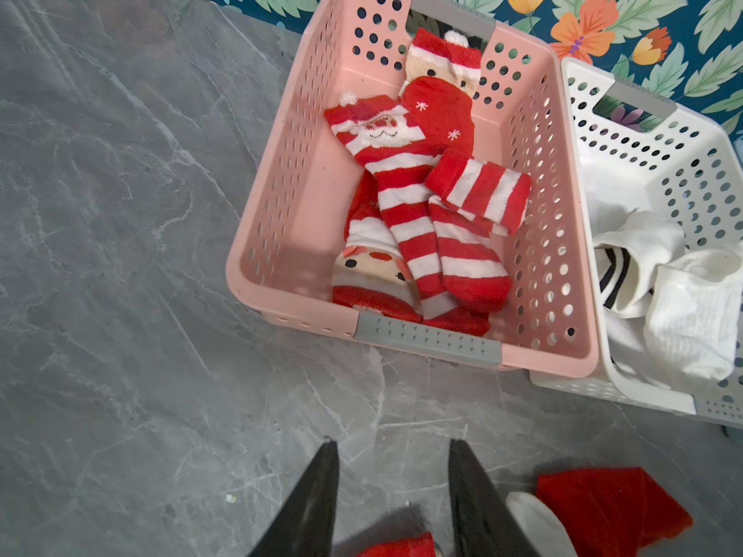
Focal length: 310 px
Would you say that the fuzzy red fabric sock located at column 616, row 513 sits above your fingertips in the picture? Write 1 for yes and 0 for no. 0
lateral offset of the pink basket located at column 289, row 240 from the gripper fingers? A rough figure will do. Left: 8 centimetres
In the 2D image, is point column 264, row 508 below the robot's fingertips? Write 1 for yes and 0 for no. 1
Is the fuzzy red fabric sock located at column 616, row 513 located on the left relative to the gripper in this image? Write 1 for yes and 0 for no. 0
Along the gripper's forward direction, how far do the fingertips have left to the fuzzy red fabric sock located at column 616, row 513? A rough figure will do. 6 centimetres
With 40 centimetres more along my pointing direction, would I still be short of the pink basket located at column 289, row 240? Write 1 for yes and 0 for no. 0
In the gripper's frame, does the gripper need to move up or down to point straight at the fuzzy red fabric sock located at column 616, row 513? Down
